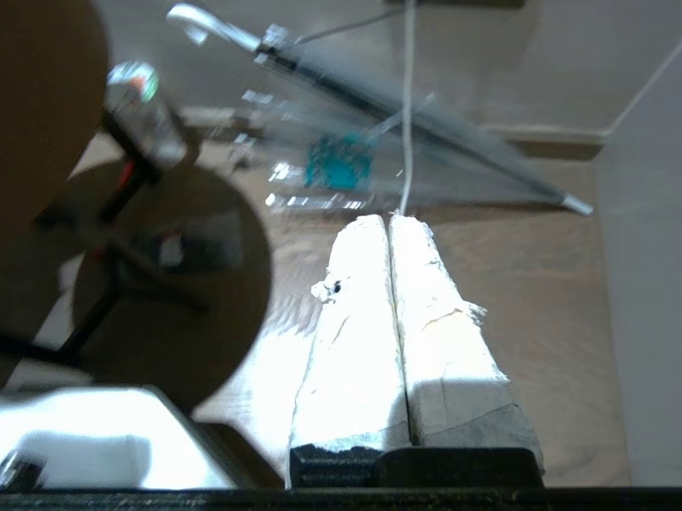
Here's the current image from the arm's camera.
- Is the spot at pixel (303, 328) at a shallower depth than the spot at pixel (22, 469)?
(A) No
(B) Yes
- (A)
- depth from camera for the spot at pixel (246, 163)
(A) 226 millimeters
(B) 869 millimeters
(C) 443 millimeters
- (B)
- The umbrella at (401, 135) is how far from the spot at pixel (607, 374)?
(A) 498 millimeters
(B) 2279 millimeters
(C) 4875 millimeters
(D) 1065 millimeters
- (A)
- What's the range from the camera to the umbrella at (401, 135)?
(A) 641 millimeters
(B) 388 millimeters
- (A)
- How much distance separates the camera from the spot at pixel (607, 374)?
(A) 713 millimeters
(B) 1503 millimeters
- (A)
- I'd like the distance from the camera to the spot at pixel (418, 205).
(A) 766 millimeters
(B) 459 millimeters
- (A)
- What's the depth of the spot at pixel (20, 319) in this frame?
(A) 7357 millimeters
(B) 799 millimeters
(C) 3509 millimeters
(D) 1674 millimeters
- (B)
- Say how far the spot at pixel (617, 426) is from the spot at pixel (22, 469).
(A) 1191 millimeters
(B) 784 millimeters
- (B)
